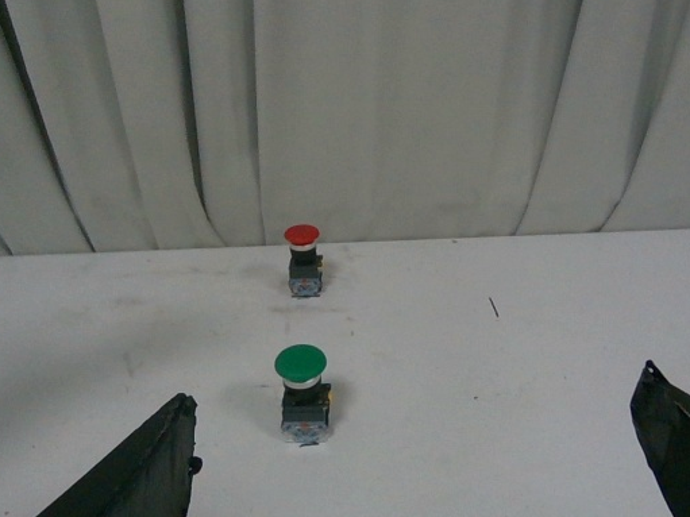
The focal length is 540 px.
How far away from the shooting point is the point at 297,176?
2.139 feet

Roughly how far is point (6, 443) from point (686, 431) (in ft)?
1.63

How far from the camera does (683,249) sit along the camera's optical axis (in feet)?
2.21

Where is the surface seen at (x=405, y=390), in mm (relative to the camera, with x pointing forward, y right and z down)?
(470, 54, 117)

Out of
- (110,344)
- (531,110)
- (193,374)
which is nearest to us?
(193,374)

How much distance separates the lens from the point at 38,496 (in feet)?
1.27

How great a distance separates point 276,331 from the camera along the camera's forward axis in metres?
0.55

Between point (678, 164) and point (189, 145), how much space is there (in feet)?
1.94

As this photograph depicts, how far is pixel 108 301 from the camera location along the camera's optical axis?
24.14 inches

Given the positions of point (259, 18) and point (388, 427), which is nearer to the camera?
point (388, 427)

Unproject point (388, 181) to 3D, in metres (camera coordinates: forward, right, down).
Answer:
(0.661, 0.053, -0.094)

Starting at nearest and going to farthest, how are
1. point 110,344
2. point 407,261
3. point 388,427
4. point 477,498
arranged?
point 477,498 < point 388,427 < point 110,344 < point 407,261

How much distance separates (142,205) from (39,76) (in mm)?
177

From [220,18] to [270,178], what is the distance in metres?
0.18

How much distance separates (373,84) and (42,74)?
354mm

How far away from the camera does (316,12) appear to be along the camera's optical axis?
1.802 feet

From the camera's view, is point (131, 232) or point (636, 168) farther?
point (131, 232)

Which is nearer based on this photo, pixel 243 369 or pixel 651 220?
pixel 243 369

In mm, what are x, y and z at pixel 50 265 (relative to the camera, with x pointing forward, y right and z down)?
(695, -380, 9)

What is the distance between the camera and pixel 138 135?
61.2 cm

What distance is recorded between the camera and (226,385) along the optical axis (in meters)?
0.49

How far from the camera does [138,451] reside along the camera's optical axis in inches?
3.15

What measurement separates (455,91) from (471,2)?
9.0 cm
